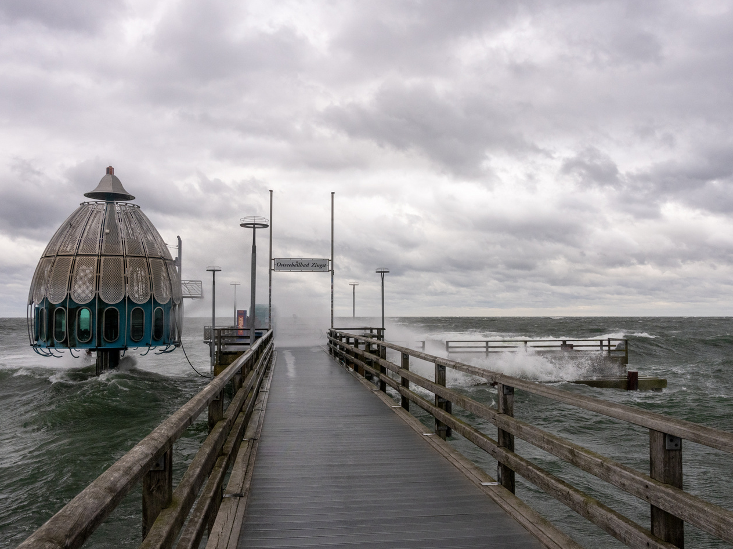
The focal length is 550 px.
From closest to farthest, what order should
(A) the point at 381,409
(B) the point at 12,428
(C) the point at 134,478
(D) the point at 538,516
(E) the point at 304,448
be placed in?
1. (C) the point at 134,478
2. (D) the point at 538,516
3. (E) the point at 304,448
4. (A) the point at 381,409
5. (B) the point at 12,428

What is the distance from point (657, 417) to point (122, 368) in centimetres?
2817

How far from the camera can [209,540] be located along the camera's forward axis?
387 cm

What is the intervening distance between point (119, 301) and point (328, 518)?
22137 millimetres

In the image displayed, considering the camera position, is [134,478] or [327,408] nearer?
[134,478]

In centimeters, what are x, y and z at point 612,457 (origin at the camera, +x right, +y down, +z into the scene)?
(542, 403, 1198)

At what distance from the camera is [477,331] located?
3047 inches

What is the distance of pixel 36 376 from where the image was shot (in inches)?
1210

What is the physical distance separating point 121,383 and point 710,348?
46704 millimetres

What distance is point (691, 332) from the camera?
7798 centimetres

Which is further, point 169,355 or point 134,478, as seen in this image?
point 169,355

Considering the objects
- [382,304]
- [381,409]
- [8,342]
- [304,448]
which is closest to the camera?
[304,448]

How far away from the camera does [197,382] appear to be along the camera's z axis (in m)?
27.6

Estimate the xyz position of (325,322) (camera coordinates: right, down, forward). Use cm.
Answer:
(-419, 499, 5790)

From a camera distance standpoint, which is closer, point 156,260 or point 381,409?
point 381,409

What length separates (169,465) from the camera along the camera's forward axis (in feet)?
10.4

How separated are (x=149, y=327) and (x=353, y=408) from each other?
17.7 metres

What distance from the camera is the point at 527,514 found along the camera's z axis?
4.28m

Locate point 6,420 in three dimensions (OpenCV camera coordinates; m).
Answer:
(-12.24, 4.99, 19.29)

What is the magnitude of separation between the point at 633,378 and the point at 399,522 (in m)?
23.2

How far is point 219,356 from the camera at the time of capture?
19850mm

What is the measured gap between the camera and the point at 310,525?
4307mm

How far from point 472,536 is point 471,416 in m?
12.3
